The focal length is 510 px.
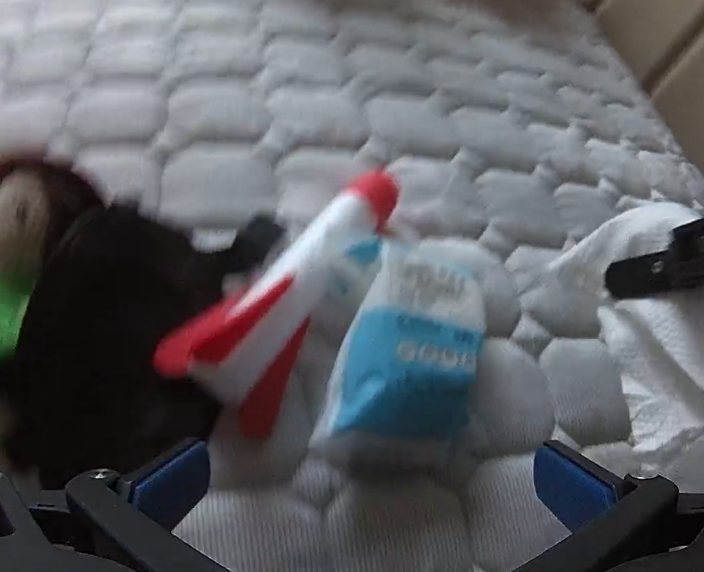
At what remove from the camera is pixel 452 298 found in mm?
244

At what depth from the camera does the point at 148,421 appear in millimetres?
206

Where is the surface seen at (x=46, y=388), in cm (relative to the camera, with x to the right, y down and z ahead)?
(-12.3, 3.9, 17.5)

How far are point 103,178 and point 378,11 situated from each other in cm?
32.3

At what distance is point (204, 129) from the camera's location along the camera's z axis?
0.323 m

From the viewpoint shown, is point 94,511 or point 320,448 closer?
point 94,511

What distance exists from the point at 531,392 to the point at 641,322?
88 mm

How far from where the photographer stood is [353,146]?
0.346 metres

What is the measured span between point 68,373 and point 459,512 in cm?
19.3

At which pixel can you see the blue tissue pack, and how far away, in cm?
[410, 348], 22.1 cm

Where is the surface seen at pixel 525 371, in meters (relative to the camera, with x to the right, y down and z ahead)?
(0.101, 0.049, 0.283)

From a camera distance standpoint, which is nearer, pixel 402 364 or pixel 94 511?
pixel 94 511

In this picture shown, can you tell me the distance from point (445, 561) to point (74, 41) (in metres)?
0.458

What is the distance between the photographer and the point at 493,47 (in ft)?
1.554

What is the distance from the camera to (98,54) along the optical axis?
34.4cm

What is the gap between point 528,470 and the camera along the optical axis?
0.250 metres

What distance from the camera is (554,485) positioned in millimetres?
117

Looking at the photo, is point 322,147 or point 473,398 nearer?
point 473,398
